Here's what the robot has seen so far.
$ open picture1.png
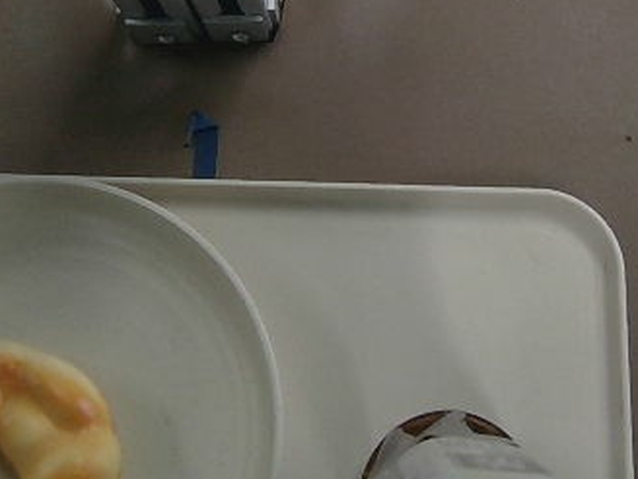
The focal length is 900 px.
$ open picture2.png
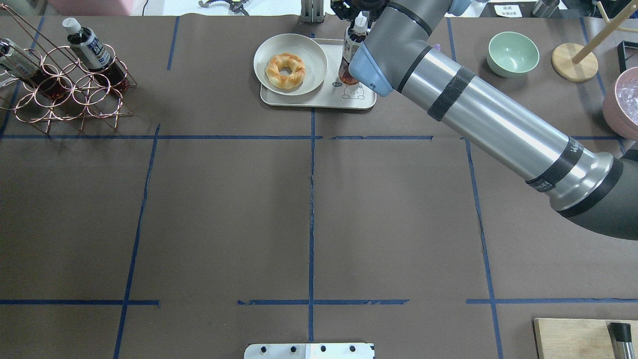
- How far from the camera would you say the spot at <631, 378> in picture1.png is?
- It's 35.9 centimeters away.
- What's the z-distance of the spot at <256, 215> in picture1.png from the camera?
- 38.8 centimeters or so.
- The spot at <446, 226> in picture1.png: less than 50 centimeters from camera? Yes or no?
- Yes
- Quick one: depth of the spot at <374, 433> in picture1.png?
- 36.4 centimeters or so.
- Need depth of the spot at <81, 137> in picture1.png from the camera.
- I'd say 40.7 centimeters.
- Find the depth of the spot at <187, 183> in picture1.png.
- Around 38.5 centimeters.
